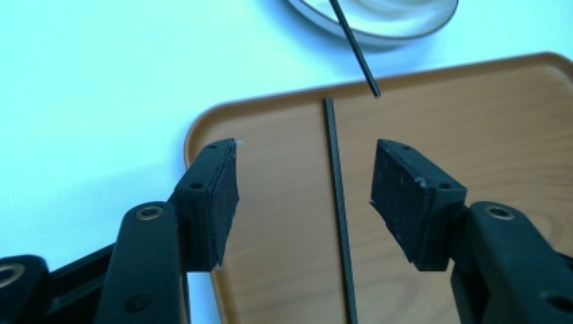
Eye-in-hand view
Q1. Let me know the depth of the plate at pixel column 318, row 20.
A1. 22.4 cm from the camera.

Q2. What is the true 3D distance from point column 52, row 88 to the plate at pixel column 318, row 20?
A2. Roughly 18.4 cm.

Q3. Would you say point column 52, row 88 is behind point column 464, row 159, depth-wise, from the camera's view?
A3. No.

Q4. Point column 7, row 111 is how far from the camera?
A4. I'd estimate 16.5 cm.

Q5. For the log: distance between point column 7, row 111 and point column 162, row 116?
A5. About 8.2 cm, straight-line.

Q6. Is point column 162, row 116 more than 38 cm from where the picture was taken?
A6. No.

Q7. Estimate depth: point column 262, row 250.
A7. I'd estimate 16.8 cm.

